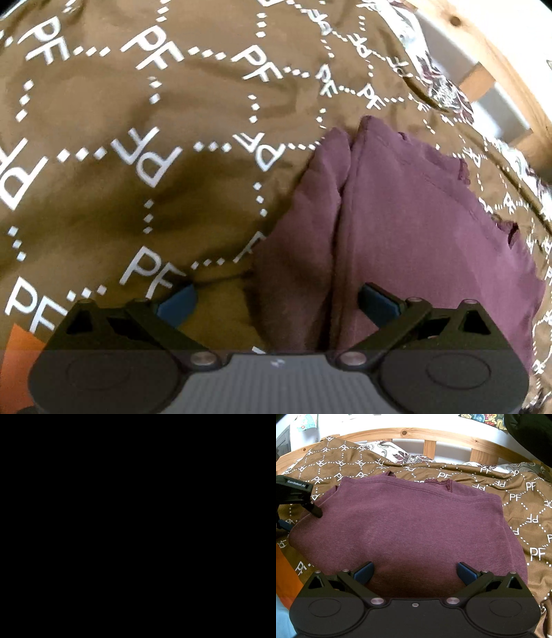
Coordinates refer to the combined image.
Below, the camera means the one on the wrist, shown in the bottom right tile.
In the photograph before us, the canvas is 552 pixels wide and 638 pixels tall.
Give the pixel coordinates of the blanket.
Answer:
(526, 500)

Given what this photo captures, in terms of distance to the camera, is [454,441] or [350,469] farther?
[454,441]

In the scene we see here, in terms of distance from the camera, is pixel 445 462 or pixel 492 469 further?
pixel 445 462

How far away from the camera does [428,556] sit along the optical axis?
0.160 metres

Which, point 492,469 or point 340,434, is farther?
point 340,434

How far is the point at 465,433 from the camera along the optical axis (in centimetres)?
39.0

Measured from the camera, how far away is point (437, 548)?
0.558ft

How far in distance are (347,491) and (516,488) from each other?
42.4 cm

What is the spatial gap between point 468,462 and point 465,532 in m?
0.356

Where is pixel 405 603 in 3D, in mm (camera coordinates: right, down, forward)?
(-5, 32, 52)

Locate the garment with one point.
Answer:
[407, 526]

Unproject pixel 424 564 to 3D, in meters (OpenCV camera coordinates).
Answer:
(0.011, 0.038, 0.152)

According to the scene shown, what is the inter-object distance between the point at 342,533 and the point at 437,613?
0.188 meters

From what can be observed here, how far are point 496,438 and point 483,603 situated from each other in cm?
62.8

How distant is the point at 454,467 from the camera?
1.076 feet

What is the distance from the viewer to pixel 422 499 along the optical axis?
0.247m

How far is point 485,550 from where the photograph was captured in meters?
0.167

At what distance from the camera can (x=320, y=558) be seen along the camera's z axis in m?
0.155

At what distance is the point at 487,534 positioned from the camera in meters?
0.185
